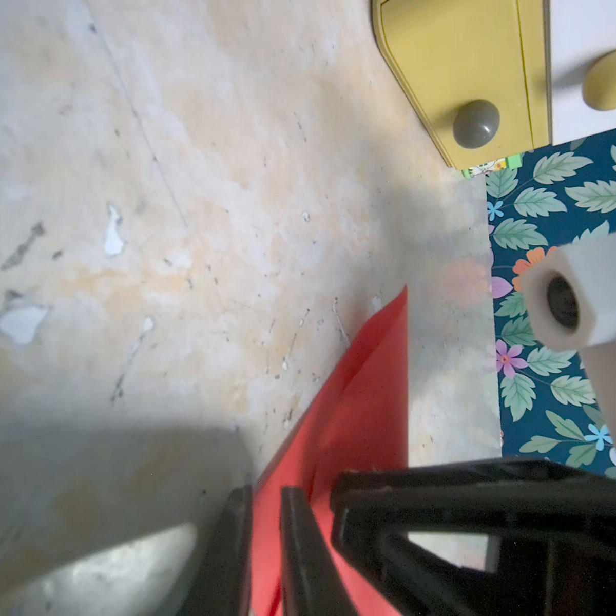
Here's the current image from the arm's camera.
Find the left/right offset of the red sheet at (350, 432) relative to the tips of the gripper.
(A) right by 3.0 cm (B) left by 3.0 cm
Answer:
A
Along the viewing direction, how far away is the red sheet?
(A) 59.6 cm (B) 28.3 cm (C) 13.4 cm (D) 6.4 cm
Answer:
C
